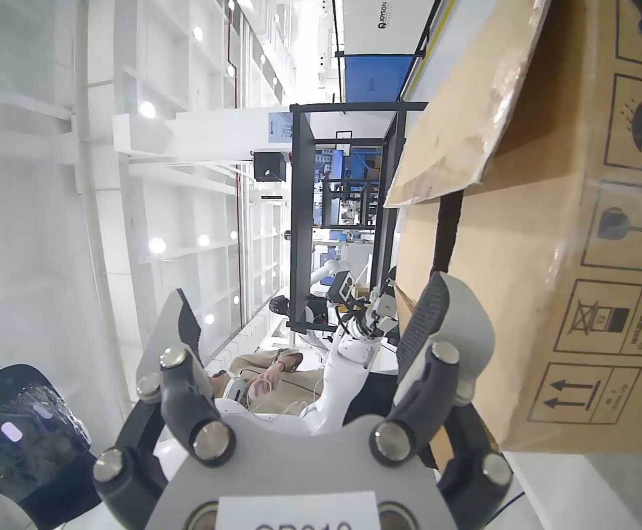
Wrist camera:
distance camera the spot at pixel <442, 352>
(Unit: centimeters) A rough figure will do. Don't use digits.
Answer:
Seven centimetres.
distance camera the spot at pixel <430, 313>
(Unit: centimeters) A rough figure will do. Don't use digits.
Answer:
Eight centimetres.
distance camera the spot at pixel <480, 451>
(Unit: centimeters) A rough figure will do. Don't use digits.
Answer:
Six centimetres.
distance camera the spot at pixel <527, 298>
(Unit: centimeters) A rough figure will do. Don't use digits.
Answer:
Eleven centimetres.
distance camera the spot at pixel <463, 408>
(Unit: centimeters) A rough figure will do. Don't use digits.
Answer:
Eight centimetres.
distance camera the spot at pixel <414, 335>
(Unit: centimeters) A rough figure will do. Don't use digits.
Answer:
Nine centimetres.
